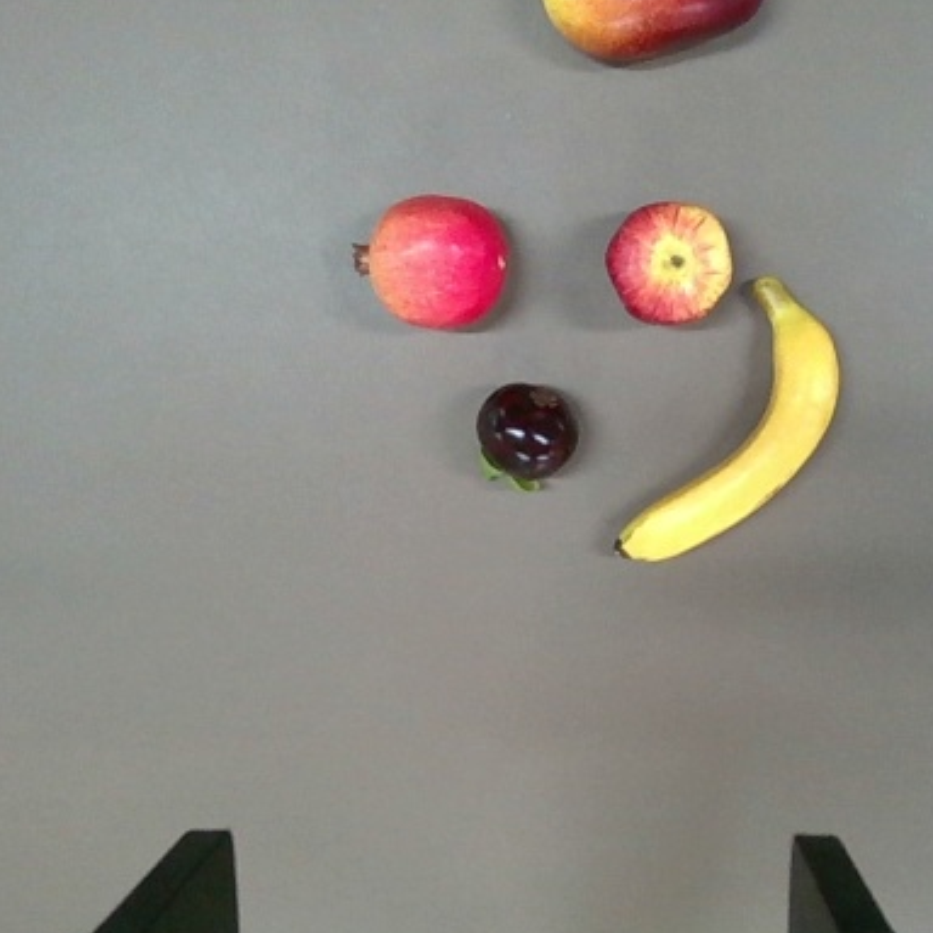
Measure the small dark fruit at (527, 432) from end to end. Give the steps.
Real size: about 6.2 cm
Opposite edges: (527, 385), (527, 489)
Apparent size = 489 - 385 = 104 px
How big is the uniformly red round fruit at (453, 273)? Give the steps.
Real size: about 7.8 cm
Opposite edges: (388, 208), (490, 310)
Apparent size = sqrt((490 - 388)^2 + (310 - 208)^2) = 144 px
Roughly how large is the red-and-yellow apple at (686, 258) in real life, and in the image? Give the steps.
Real size: about 6.8 cm
Opposite edges: (609, 278), (730, 248)
Apparent size = sqrt((730 - 609)^2 + (278 - 248)^2) = 125 px
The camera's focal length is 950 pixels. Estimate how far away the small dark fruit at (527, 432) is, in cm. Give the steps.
Distance from the camera = focal length * real size / apparent size = 950 * 6.2 / 104 = 56.6 cm
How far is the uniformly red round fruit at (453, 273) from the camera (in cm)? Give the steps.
Distance from the camera = focal length * real size / apparent size = 950 * 7.8 / 144 = 51.5 cm
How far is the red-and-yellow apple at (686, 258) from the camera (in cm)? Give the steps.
Distance from the camera = focal length * real size / apparent size = 950 * 6.8 / 125 = 51.7 cm
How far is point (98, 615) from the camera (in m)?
0.64
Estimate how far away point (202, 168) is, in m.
0.57
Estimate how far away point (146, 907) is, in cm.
12.3
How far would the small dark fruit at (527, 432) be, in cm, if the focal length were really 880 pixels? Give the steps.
Distance from the camera = focal length * real size / apparent size = 880 * 6.2 / 104 = 52.5 cm
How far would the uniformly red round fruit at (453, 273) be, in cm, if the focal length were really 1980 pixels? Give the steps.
Distance from the camera = focal length * real size / apparent size = 1980 * 7.8 / 144 = 107.2 cm
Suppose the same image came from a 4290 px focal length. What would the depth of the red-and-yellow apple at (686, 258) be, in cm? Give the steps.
Distance from the camera = focal length * real size / apparent size = 4290 * 6.8 / 125 = 233.4 cm
